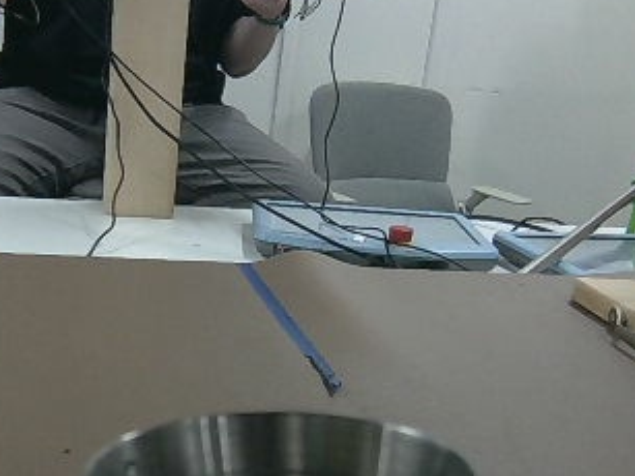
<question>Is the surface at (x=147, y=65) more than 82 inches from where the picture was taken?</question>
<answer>no</answer>
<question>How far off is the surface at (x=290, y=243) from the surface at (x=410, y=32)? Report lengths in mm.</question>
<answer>approximately 1713 millimetres</answer>
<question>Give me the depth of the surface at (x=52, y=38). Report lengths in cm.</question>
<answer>approximately 158.4 centimetres</answer>
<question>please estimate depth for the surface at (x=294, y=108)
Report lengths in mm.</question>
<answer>approximately 2704 millimetres</answer>
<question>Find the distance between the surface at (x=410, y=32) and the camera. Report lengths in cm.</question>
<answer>approximately 275.5 centimetres</answer>
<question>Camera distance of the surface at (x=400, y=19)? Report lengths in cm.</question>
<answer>approximately 273.8 centimetres</answer>
